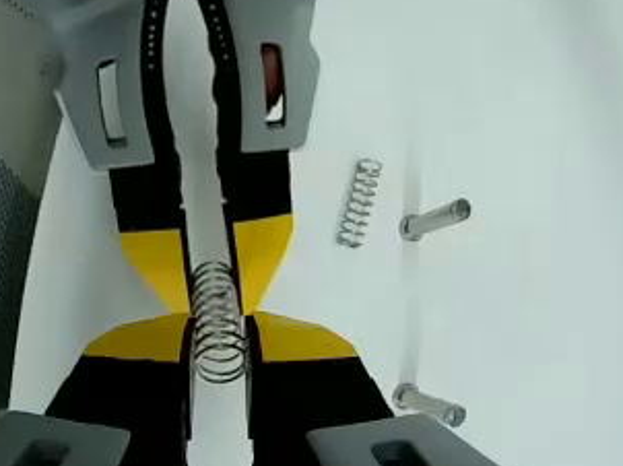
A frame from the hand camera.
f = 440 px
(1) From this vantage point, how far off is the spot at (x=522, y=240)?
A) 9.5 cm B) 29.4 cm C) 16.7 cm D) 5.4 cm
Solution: B
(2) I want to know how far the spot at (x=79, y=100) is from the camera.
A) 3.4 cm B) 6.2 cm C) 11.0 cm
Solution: C
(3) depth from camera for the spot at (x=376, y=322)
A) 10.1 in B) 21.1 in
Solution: A
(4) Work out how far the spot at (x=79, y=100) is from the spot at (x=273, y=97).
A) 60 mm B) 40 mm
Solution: A
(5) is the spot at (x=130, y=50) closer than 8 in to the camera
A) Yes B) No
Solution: A
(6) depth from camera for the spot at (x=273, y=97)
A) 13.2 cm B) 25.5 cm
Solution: A
